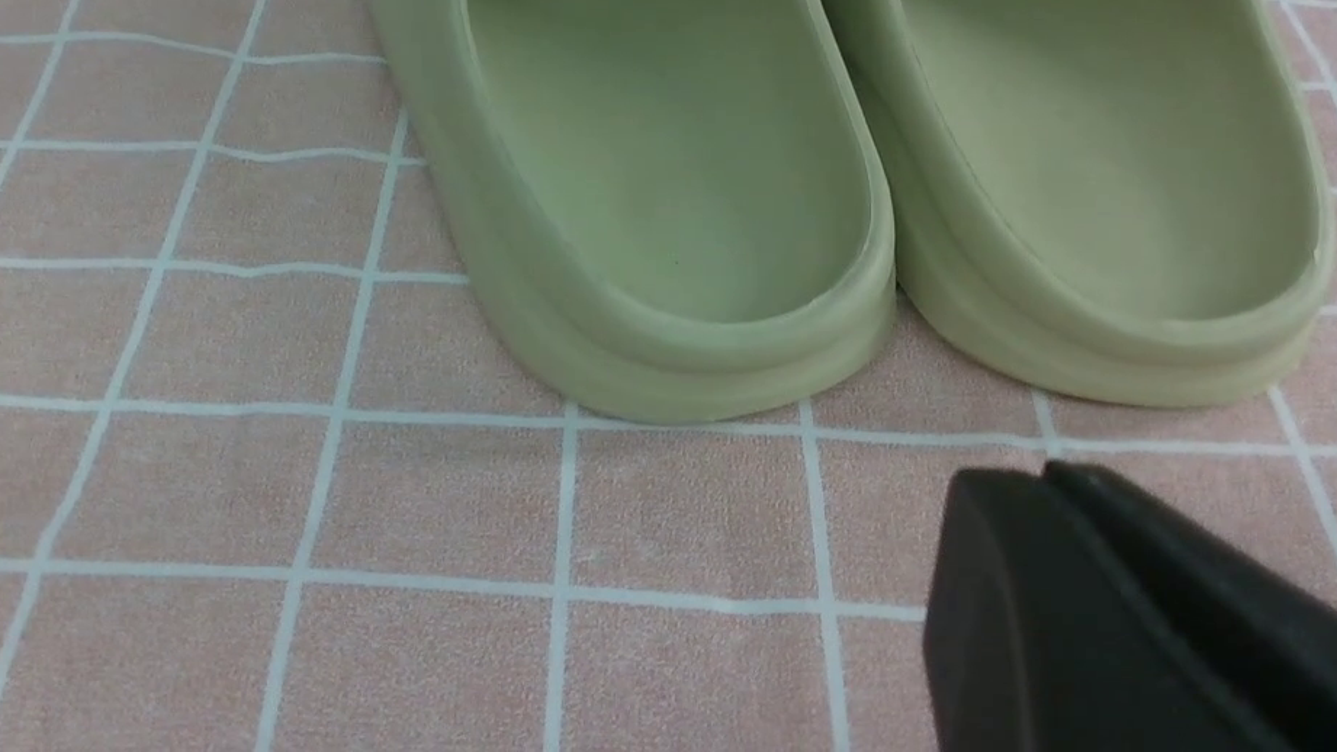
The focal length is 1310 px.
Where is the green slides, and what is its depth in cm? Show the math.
Pixel: (691, 68)
Edge pixels: (420, 140), (826, 21)
Span in pixels = √((826 − 420)² + (140 − 21)²) = 423 px
Physical span ≈ 9.8 cm
Distance from the camera = focal length × physical span / span in pixels = 1310 × 9.8 / 423 = 30.3 cm
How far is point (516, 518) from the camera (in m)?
0.255
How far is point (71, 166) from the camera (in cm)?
33.1
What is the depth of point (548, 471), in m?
0.264
